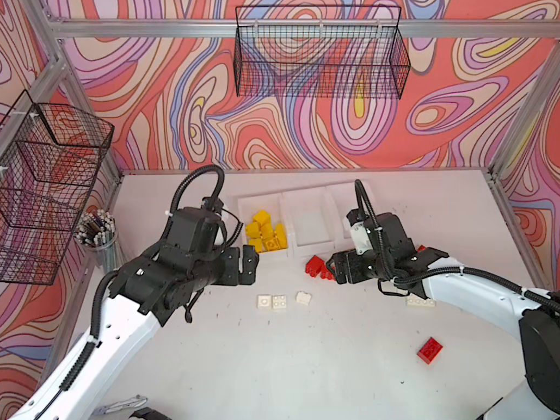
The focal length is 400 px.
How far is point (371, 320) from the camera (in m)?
0.923
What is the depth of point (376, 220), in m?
0.708
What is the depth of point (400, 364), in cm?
86.4
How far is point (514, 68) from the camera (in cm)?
103.5
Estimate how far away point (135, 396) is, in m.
0.812
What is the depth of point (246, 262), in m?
0.675
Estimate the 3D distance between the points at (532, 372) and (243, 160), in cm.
96.5
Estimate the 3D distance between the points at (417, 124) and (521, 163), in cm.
32.6
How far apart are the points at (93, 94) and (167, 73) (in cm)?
20.9
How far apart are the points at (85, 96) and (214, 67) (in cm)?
35.8
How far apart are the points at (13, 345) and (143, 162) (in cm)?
63.4
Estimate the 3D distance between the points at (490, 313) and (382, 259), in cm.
19.8
